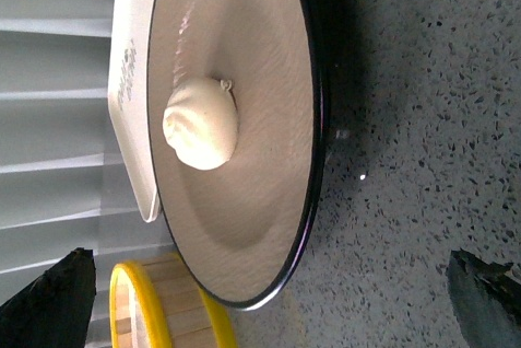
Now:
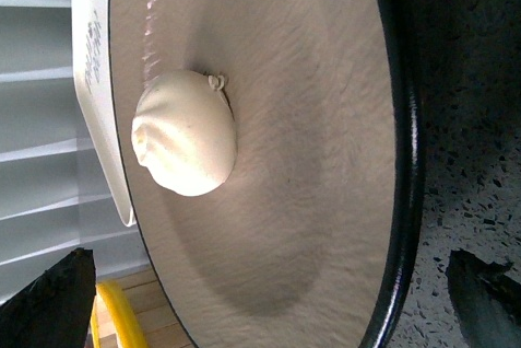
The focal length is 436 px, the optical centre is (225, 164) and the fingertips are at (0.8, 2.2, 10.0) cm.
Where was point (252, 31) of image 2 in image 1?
[251, 48]
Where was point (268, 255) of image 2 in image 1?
[256, 208]
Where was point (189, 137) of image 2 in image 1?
[205, 120]
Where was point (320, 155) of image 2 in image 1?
[290, 127]
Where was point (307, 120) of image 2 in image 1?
[283, 105]
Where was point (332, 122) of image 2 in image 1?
[297, 103]
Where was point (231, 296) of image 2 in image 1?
[228, 242]
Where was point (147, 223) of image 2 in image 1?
[169, 199]
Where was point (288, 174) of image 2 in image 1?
[271, 145]
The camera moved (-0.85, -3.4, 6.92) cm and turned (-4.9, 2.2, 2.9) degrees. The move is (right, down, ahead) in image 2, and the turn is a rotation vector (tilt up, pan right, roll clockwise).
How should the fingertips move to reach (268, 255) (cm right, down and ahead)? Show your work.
In image 1: (256, 208)
Lens distortion: small
Without the rotation = (256, 208) rotated by (4.9, -2.2, -2.9) degrees = (240, 169)
Parallax in y = 169 − 255 = -86 px
Pixels from centre = 169 − 164 = 5 px
Depth = (focal length × move down − pixels from centre × move ahead) / parallax = (436 × (-3.4) − 5 × 6.92) / (-86) = (-1482.4 − 34.6) / (-86) = -1517 / (-86) = 17.6 cm
Right of the camera = (x − centre x) × depth / focal length = (268 − 225) × 17.6 / 436 = 1.7 cm
Down from the camera = (y − centre y) × depth / focal length = (255 − 164) × 17.6 / 436 = 3.7 cm
Offset = (right, down, depth) − fingertips = (1.7, 3.7, 17.6) − (0.8, 2.2, 10.0) = (0.9, 1.5, 7.6) cm
Between the fingers? no
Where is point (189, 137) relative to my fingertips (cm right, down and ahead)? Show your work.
In image 1: (205, 120)
Lens distortion: small
Without the rotation = (205, 120) rotated by (4.9, -2.2, -2.9) degrees = (185, 83)
Parallax in y = 83 − 137 = -54 px
Pixels from centre = 83 − 164 = -81 px
Depth = (focal length × move down − pixels from centre × move ahead) / parallax = (436 × (-3.4) − (-81) × 6.92) / (-54) = (-1482.4 − (-560.52)) / (-54) = -921.88 / (-54) = 17.1 cm
Right of the camera = (x − centre x) × depth / focal length = (189 − 225) × 17.1 / 436 = -1.4 cm
Down from the camera = (y − centre y) × depth / focal length = (137 − 164) × 17.1 / 436 = -1.1 cm
Offset = (right, down, depth) − fingertips = (-1.4, -1.1, 17.1) − (0.8, 2.2, 10.0) = (-2.2, -3.3, 7.1) cm
Between the fingers? no
